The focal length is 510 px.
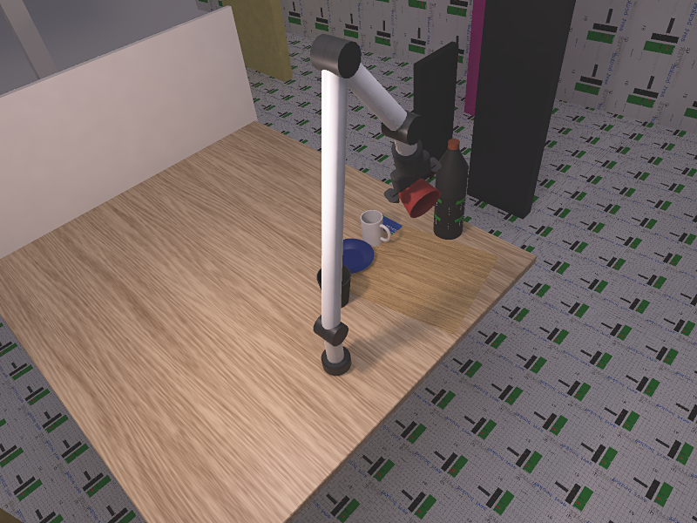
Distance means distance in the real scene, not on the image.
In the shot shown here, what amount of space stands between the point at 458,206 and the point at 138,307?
3.127ft

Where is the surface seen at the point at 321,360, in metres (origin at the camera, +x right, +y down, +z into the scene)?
(-0.064, 0.238, 1.228)

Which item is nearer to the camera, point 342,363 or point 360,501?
point 342,363

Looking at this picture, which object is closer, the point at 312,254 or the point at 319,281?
the point at 319,281

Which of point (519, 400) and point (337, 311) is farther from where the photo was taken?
point (519, 400)

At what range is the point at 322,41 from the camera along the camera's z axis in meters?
0.779

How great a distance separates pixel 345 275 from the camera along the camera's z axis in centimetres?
137.0

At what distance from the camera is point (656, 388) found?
1975 millimetres

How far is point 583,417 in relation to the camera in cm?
191.5

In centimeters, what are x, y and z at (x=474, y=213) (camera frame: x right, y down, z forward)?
(68.8, -25.9, 278.7)

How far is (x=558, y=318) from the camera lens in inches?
88.44

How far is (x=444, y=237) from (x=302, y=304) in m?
0.474

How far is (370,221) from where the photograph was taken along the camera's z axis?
155.1cm

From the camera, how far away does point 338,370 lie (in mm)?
1213

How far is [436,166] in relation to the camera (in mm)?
1123

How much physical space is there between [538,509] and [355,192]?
4.025ft

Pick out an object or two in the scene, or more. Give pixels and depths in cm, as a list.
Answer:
- bottle [450, 193]: 141.0 cm
- mug [375, 230]: 149.4 cm
- cup [416, 194]: 113.7 cm

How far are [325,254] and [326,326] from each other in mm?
195
